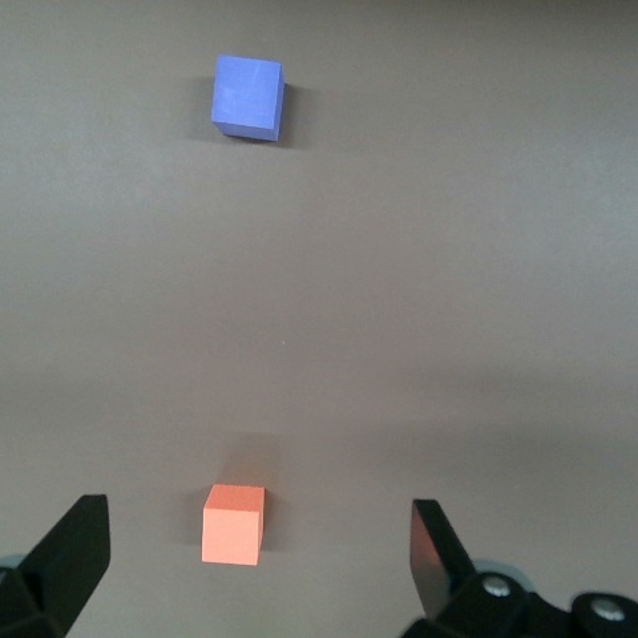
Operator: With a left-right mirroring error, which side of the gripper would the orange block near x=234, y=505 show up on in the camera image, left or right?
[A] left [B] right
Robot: [B]
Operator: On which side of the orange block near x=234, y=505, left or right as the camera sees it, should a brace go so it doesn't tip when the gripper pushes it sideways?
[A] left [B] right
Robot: [A]
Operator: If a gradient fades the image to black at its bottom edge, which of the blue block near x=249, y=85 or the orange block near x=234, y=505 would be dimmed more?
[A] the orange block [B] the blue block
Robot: [A]
